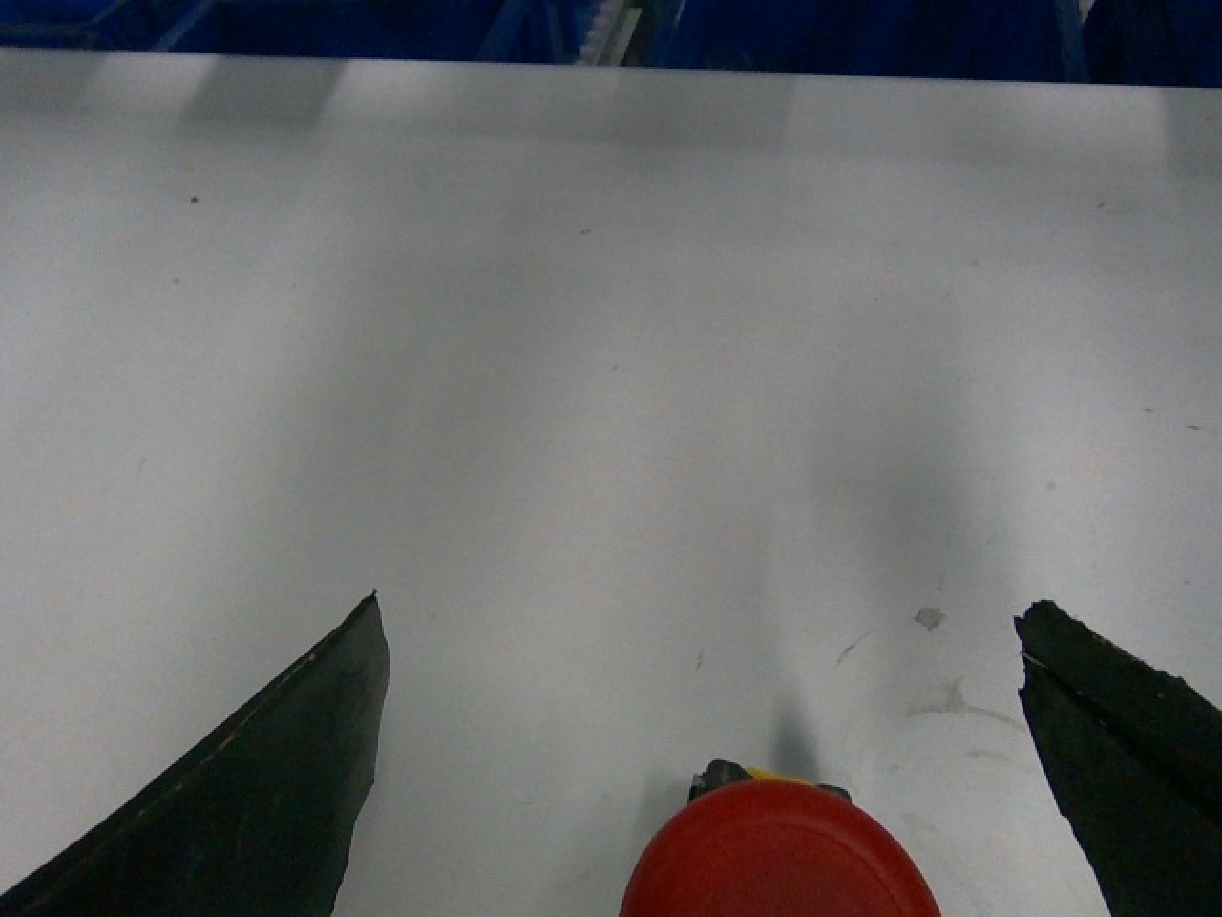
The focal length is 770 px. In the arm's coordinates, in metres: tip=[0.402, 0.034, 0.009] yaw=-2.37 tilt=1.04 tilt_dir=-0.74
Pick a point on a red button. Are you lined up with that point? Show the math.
Red button: pixel (779, 856)
Spot straight below the gripper: (711, 736)
Error right in the picture ≈ 0.008 m
Error up in the picture ≈ -0.025 m
Picture right, in the arm's axes = (cos(yaw), sin(yaw)) = (cos(-2.37), sin(-2.37)) = (-0.717, -0.697)
Picture up, in the arm's axes = (-sin(yaw), cos(yaw)) = (0.697, -0.717)
Move = error right × picture right + error up × picture up = 0.008 × (-0.717, -0.697) + (-0.025) × (0.697, -0.717) = (-0.023, 0.012) m
New position = tip + move = (0.402, 0.034) + (-0.023, 0.012) = (0.379, 0.046) m
Distance to move = √((-0.023)² + 0.012²) = 0.026 m
Lined up (within 0.02 m)? 0.026 ≥ 0.02, so no
